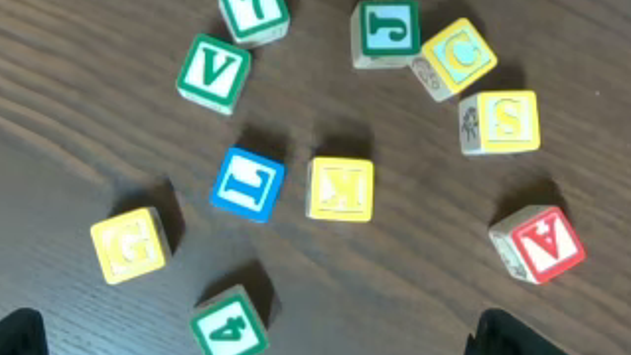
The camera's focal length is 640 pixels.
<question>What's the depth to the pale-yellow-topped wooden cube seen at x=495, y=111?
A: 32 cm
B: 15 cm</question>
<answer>A: 32 cm</answer>
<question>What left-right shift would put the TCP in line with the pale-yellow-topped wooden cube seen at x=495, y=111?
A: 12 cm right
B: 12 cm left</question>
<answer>A: 12 cm right</answer>
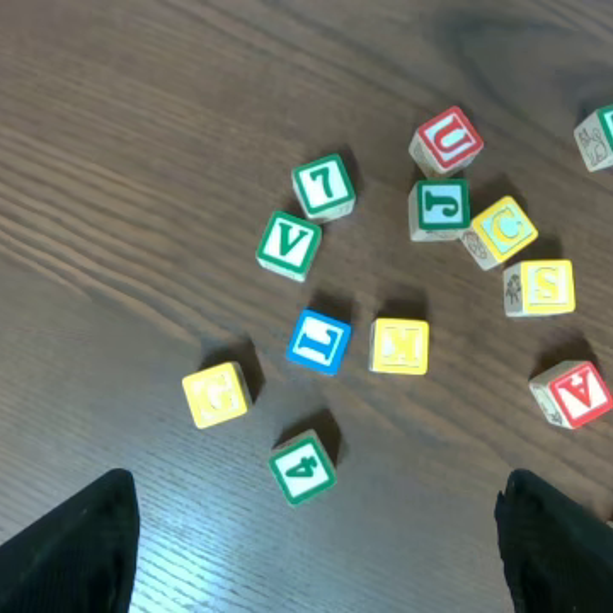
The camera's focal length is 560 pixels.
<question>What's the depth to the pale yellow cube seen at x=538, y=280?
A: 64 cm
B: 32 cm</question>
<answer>B: 32 cm</answer>
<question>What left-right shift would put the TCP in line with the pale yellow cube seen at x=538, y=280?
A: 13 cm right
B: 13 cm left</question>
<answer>A: 13 cm right</answer>
